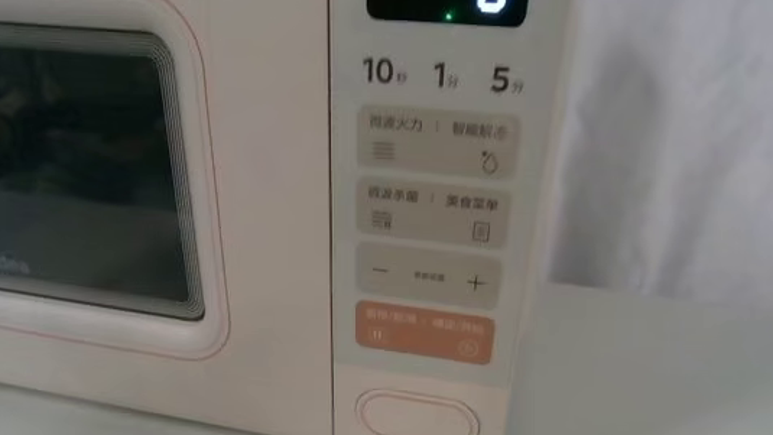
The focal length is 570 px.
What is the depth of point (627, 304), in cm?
47.4
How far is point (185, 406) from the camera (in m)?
0.29
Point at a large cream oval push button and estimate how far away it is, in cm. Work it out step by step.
Location: (419, 418)
Opposite edges: (358, 407), (478, 431)
Size in the image = √((478 − 358)² + (431 − 407)²) = 122 px
Actual size ≈ 5.7 cm
Distance from the camera = focal length × actual size ÷ size in the image = 570 × 5.7 ÷ 122 = 26.6 cm
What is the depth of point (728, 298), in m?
0.56
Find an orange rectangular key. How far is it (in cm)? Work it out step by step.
Location: (425, 334)
Opposite edges: (355, 322), (492, 342)
Size in the image = √((492 − 355)² + (342 − 322)²) = 138 px
Actual size ≈ 5.9 cm
Distance from the camera = focal length × actual size ÷ size in the image = 570 × 5.9 ÷ 138 = 24.4 cm
